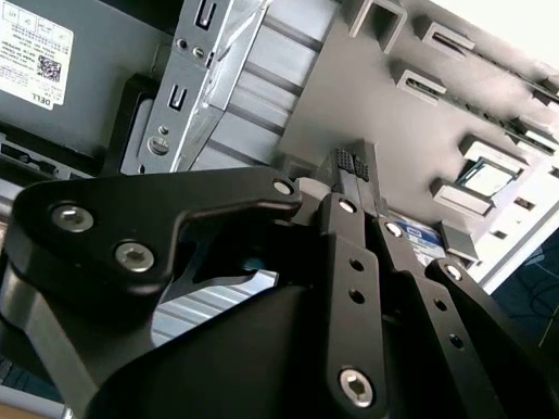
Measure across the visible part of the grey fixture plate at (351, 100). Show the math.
Physical size ~ 16.2 cm
Edge pixels: (388, 202), (477, 30)
Size in the image = sqrt((477 - 388)**2 + (202 - 30)**2) = 194 px
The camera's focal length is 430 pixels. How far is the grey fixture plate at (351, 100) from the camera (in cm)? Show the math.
Depth = focal length * physical size / size in the image = 430 * 16.2 / 194 = 35.9 cm
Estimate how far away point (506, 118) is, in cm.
35.5
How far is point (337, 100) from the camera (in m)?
0.354
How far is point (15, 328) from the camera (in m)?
0.080
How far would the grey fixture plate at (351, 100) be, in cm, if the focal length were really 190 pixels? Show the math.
Depth = focal length * physical size / size in the image = 190 * 16.2 / 194 = 15.9 cm
